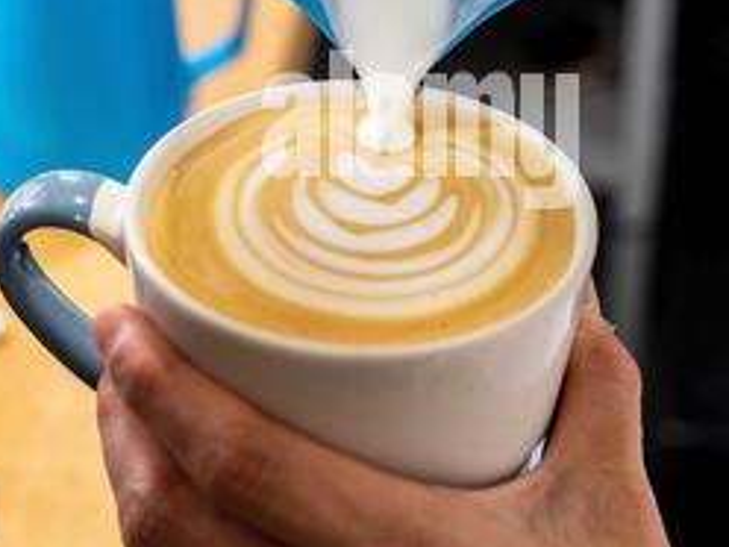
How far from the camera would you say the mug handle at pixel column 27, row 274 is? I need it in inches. 22.6 in
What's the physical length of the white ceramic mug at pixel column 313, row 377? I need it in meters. 0.113 m
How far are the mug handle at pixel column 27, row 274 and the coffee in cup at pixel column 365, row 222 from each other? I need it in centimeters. 7.5 cm
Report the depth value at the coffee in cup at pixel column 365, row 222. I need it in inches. 21.9 in
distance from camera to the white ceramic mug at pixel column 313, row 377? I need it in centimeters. 51.0 cm
